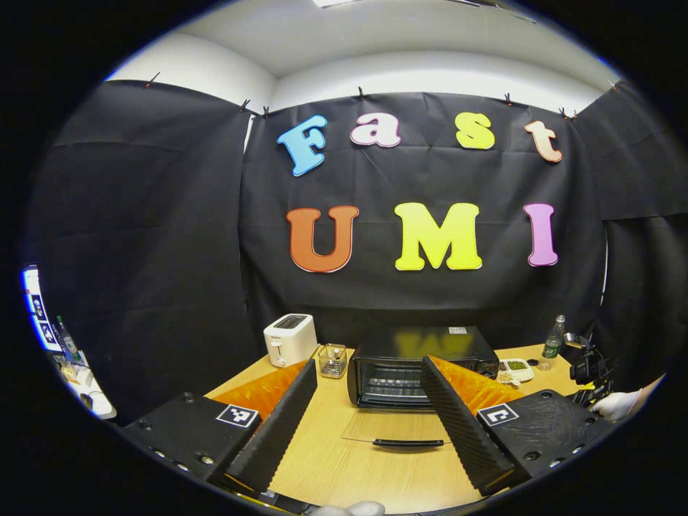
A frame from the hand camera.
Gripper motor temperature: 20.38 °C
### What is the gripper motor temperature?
The gripper motor temperature is 20.38 °C.

### At what distance from the camera does the white toaster at (290, 339) appear?
Depth: 608 mm.

### checking depth order, the spot at (337, 301) or the spot at (227, 385) nearer the camera?
That's the spot at (227, 385).

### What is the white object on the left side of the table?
It is a toaster.

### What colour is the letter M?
Bright yellow

### Which is the more faraway one, the spot at (441, 121) or the spot at (283, 408)?
My answer is the spot at (441, 121).

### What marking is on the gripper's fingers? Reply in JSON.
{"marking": "black and white square fiducial tags"}

